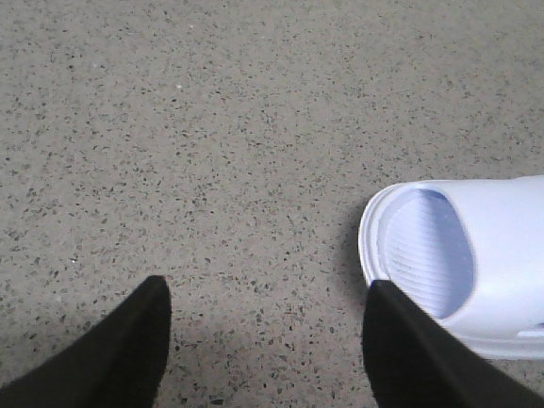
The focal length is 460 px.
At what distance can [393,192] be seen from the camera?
0.250 m

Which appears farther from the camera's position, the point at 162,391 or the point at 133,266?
the point at 133,266

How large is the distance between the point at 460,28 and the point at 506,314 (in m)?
0.279

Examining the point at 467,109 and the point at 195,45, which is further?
the point at 467,109

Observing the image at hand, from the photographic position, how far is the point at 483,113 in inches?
13.53

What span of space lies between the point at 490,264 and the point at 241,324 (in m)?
0.119

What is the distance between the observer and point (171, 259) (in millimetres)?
235

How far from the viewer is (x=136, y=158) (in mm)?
262

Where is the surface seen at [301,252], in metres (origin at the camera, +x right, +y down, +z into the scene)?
(0.016, 0.026, 0.252)

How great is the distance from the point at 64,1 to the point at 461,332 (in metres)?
0.320

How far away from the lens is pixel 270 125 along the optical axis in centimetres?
29.5

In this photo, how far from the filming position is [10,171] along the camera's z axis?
24.2cm

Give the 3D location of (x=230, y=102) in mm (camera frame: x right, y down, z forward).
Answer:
(-27, -66, 299)

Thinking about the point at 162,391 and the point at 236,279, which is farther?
the point at 236,279

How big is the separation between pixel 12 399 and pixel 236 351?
160 mm

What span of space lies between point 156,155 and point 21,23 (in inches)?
5.32

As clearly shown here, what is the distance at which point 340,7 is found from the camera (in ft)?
1.246

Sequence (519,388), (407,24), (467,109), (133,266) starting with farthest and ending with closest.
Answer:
1. (407,24)
2. (467,109)
3. (133,266)
4. (519,388)

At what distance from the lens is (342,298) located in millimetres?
243

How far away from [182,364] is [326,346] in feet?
0.224

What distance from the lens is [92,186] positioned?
0.811 ft

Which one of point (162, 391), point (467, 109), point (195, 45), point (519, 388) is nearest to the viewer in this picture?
point (519, 388)

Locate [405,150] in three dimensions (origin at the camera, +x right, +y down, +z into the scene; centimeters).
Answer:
(8.9, -3.6, 30.8)
